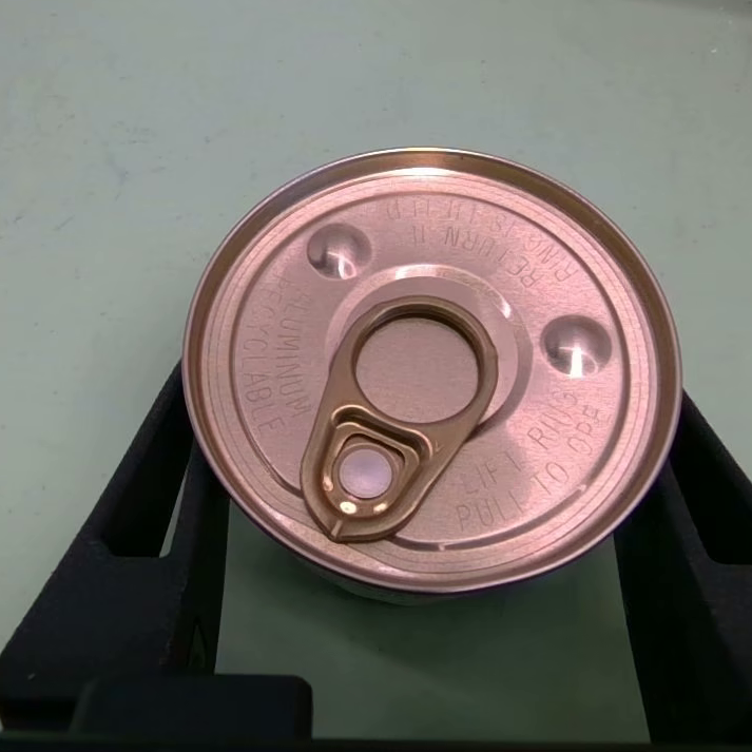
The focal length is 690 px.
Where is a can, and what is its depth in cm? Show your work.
Location: (430, 368)
Endpoints: (186, 401), (676, 340)
Size in the image = sqrt((676 - 186)^2 + (401 - 340)^2) = 494 px
True size ≈ 6.6 cm
Distance from the camera = focal length * true size / size in the image = 690 * 6.6 / 494 = 9.2 cm
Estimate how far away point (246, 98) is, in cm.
16.7
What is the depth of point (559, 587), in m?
0.113
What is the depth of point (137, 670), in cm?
7.0
